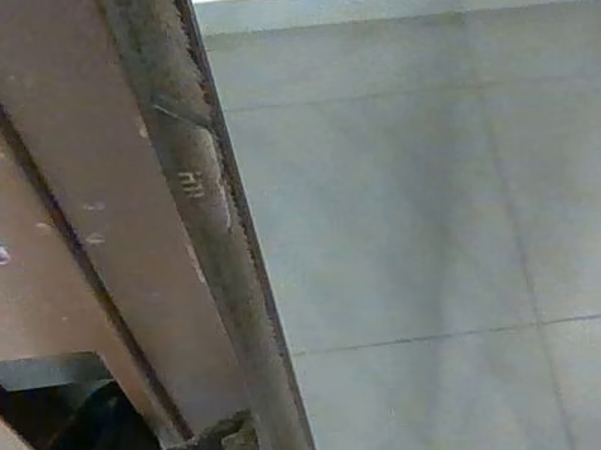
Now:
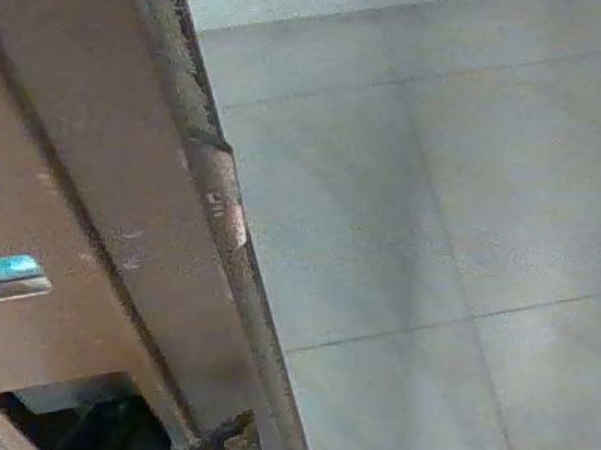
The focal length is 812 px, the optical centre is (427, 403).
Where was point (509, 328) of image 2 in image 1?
[578, 336]
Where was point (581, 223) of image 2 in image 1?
out of view
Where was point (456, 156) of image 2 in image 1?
[531, 162]
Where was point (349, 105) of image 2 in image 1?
[427, 107]
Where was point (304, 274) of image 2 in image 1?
[375, 272]
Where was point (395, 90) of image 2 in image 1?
[473, 94]
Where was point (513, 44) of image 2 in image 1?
[592, 53]
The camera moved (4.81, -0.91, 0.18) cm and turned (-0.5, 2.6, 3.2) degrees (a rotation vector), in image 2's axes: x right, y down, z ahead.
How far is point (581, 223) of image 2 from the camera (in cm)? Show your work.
Same point in image 1: out of view, so can't triangulate
Depth: about 146.6 cm
